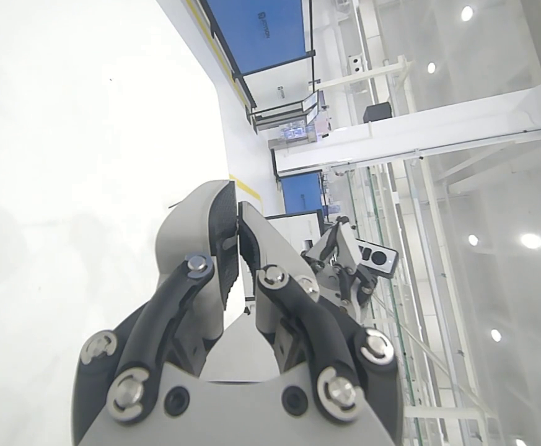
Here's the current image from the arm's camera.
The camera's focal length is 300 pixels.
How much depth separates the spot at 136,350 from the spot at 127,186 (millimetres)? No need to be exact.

about 243mm

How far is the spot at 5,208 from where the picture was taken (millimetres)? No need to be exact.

about 172mm

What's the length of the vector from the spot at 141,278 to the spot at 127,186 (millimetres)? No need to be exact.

about 110mm

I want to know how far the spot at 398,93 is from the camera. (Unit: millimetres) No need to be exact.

about 4231mm

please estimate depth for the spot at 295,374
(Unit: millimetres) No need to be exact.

about 69mm

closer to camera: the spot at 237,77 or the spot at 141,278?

the spot at 141,278

